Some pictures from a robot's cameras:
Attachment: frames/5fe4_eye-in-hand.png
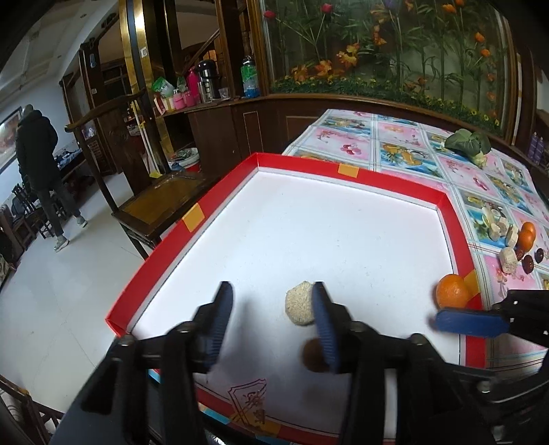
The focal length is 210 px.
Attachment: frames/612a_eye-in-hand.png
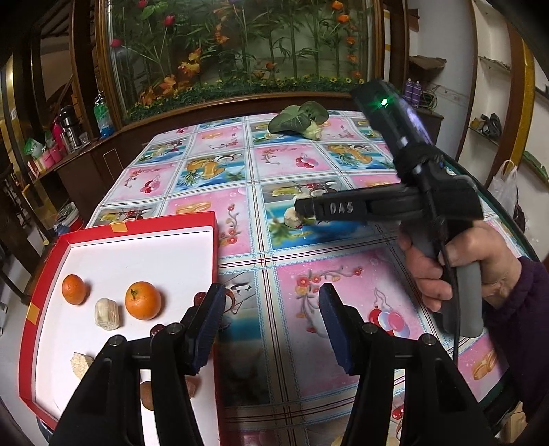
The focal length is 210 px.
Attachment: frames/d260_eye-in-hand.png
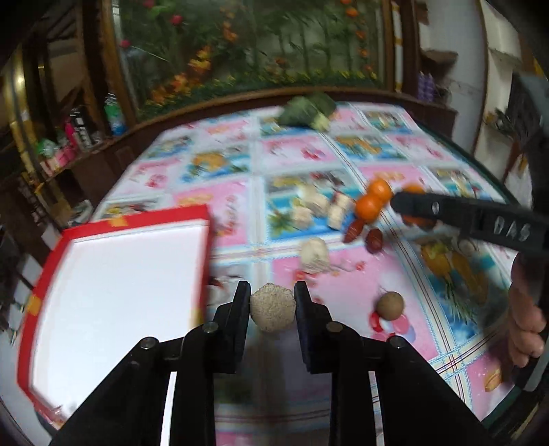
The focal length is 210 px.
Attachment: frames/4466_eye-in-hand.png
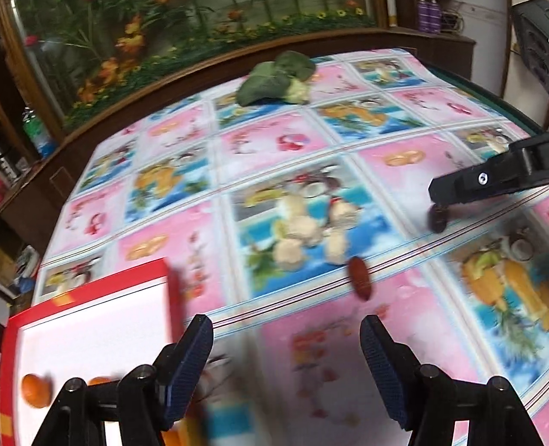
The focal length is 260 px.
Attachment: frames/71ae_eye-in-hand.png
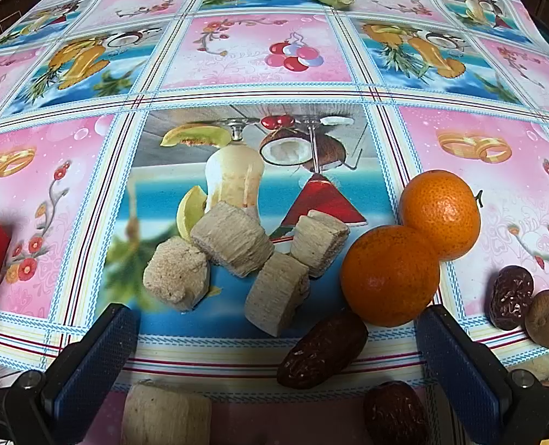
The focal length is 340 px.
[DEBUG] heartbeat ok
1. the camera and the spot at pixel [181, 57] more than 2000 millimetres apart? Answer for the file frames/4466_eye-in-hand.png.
no
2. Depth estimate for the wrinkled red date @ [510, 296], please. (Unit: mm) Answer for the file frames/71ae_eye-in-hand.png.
99 millimetres
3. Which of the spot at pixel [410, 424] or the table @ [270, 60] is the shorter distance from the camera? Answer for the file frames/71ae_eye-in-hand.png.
the spot at pixel [410, 424]
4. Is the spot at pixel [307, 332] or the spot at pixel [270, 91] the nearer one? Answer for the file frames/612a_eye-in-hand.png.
the spot at pixel [307, 332]
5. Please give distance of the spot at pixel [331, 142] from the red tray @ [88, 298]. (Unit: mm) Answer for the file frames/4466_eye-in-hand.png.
302 millimetres
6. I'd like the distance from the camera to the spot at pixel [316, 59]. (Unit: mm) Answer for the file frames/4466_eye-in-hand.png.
479 millimetres
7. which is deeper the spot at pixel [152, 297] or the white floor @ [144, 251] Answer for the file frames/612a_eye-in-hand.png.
the white floor @ [144, 251]
